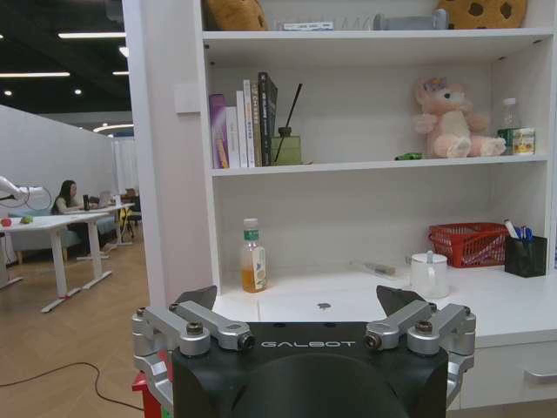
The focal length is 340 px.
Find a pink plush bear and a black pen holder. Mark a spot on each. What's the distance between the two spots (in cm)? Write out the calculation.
Pink plush bear: at (447, 119), depth: about 108.7 cm
Black pen holder: at (525, 256), depth: about 97.4 cm
Difference across the image: about 45.4 cm
Depth difference = 108.7 - 97.4 = 11.3 cm
Distance = sqrt(difference across the image^2 + depth difference^2) = sqrt(45.4^2 + 11.3^2) = 46.8 cm
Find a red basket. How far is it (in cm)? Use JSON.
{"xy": [468, 244], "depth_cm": 107.7}
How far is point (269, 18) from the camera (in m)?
1.108
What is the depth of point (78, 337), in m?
2.430
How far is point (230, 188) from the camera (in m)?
1.158
